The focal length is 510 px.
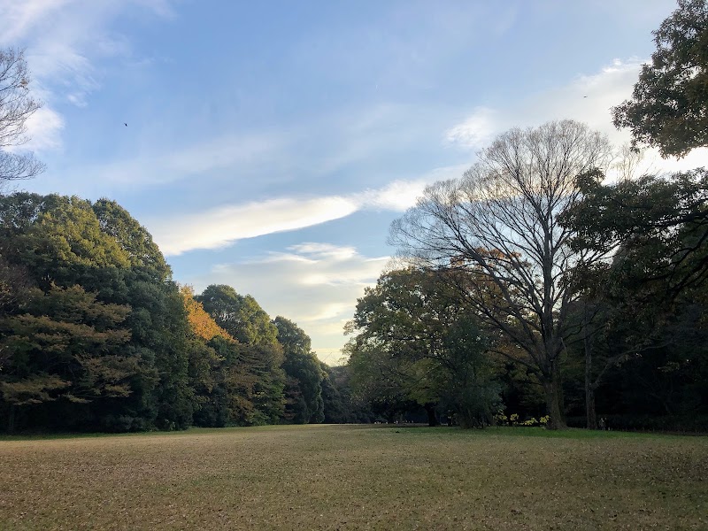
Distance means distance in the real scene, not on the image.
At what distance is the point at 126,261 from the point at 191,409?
501 inches

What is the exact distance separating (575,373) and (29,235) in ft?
117

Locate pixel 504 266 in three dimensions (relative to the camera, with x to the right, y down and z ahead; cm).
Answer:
(751, 7, 2533)

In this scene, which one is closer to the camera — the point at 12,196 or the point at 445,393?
the point at 445,393

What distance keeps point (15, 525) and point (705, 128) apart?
12871 millimetres

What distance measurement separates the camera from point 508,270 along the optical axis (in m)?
25.3

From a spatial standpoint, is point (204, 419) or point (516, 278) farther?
point (204, 419)

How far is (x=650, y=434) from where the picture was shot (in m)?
24.1

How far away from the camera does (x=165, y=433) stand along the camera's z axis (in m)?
33.3

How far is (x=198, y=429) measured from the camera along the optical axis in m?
40.8

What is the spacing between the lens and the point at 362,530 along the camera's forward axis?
6.05 metres

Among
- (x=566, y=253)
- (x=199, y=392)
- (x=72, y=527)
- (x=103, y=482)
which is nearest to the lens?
(x=72, y=527)

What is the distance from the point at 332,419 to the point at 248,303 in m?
21.1

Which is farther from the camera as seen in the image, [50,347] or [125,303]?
[125,303]

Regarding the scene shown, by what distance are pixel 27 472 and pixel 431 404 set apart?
28.6 meters

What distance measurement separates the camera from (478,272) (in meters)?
25.4

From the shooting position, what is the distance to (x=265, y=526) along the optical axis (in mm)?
6402

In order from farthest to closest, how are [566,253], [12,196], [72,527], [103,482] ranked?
[12,196] → [566,253] → [103,482] → [72,527]

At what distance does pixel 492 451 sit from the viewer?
13734mm

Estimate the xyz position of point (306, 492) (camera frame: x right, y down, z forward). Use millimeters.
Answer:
(-795, 3811, 8492)

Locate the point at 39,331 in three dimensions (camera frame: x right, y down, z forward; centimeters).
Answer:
(-1817, 381, 2922)

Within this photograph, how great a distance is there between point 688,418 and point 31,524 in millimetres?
33527

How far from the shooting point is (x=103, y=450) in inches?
659
